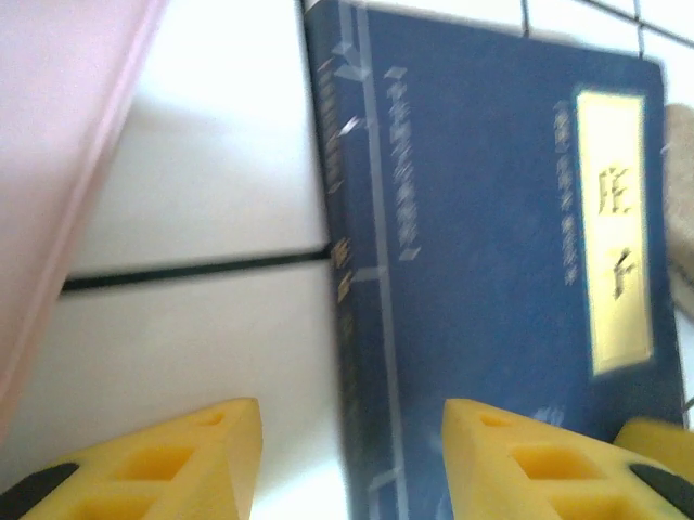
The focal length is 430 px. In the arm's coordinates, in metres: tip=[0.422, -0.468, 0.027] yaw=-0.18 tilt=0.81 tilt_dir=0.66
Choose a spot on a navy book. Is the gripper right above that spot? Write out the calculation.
Navy book: at (488, 271)
Going straight down, the gripper lands at: (319, 407)
Offset right in the image ≈ 0.045 m
Offset up in the image ≈ 0.035 m
Image right, in the arm's axes = (cos(yaw), sin(yaw)) = (cos(-0.18), sin(-0.18)) = (0.984, -0.179)
Image up, in the arm's axes = (-sin(yaw), cos(yaw)) = (0.179, 0.984)
Move = offset right × image right + offset up × image up = 0.045 × (0.984, -0.179) + 0.035 × (0.179, 0.984) = (0.051, 0.026) m
New position = tip + move = (0.422, -0.468) + (0.051, 0.026) = (0.473, -0.442) m
Distance to move = √(0.051² + 0.026²) = 0.057 m
Lined up (within 0.02 m)? 0.057 ≥ 0.02, so no
